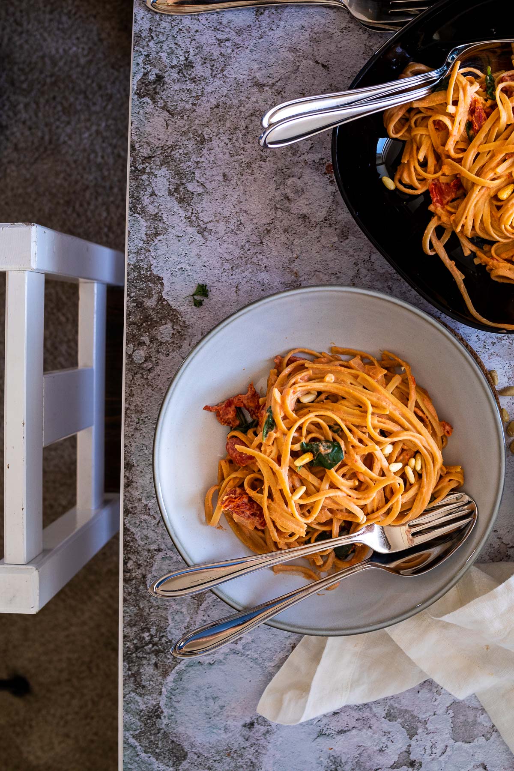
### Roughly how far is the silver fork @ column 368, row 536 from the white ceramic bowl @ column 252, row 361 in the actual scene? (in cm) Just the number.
13.0

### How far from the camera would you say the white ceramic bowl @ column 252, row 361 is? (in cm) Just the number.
44.8

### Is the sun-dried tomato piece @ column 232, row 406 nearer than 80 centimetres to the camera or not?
Yes

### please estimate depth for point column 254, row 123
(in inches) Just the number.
18.3

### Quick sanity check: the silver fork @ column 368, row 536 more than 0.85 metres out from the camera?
No

